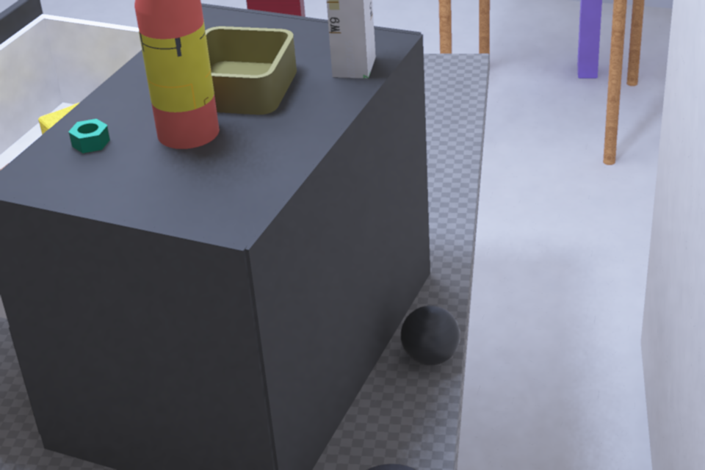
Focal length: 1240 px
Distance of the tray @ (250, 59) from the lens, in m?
1.31 m.

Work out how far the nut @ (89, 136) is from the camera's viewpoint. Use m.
1.17 m.

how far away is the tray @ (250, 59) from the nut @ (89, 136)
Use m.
0.21 m.

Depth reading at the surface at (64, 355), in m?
1.21 m.

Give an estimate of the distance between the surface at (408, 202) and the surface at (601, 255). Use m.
1.23 m.

